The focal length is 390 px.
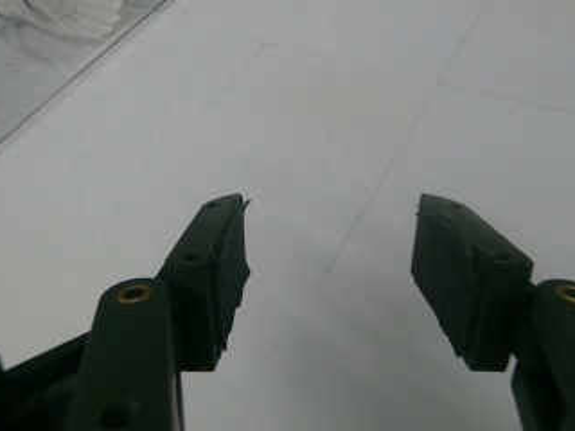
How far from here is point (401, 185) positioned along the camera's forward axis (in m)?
0.183

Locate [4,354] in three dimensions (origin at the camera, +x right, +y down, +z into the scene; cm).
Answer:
(-12.9, 6.3, 18.0)

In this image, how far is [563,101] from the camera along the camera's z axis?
0.190 meters

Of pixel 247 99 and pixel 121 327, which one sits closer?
pixel 121 327

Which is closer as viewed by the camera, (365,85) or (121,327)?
(121,327)

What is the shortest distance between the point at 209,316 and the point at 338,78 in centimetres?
19.3

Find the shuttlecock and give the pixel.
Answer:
(63, 15)

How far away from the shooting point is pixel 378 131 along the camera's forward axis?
0.668 feet

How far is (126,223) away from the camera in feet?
0.674

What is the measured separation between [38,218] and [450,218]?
0.221m

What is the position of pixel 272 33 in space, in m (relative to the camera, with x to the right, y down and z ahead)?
(-0.011, -0.127, 0.272)

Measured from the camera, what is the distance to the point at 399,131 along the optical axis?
0.200 m

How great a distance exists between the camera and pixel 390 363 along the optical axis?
5.64 inches

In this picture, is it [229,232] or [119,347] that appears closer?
[119,347]

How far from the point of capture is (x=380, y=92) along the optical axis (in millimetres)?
219

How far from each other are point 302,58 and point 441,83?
88 mm

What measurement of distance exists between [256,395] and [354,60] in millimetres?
195

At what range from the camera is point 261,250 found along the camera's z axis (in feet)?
0.591
